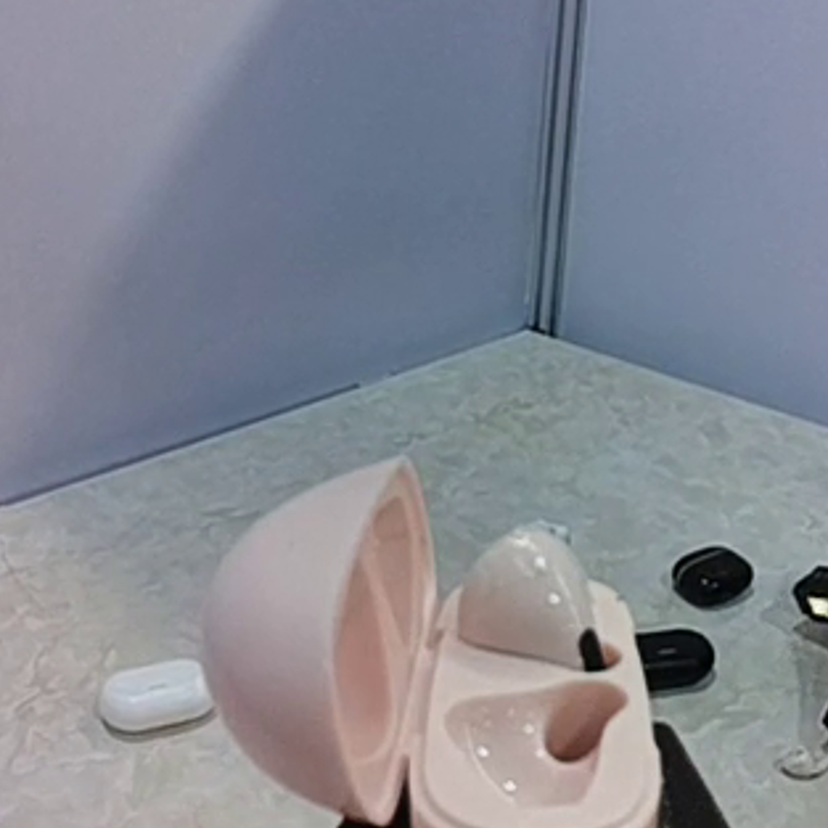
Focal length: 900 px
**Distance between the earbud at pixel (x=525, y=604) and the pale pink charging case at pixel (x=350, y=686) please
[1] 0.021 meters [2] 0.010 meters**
[1] 0.021 meters

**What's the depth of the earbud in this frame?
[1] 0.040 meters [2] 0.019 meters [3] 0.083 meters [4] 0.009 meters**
[3] 0.083 meters

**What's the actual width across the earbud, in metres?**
0.012 meters

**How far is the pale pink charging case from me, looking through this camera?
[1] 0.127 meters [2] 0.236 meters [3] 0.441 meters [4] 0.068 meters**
[4] 0.068 meters

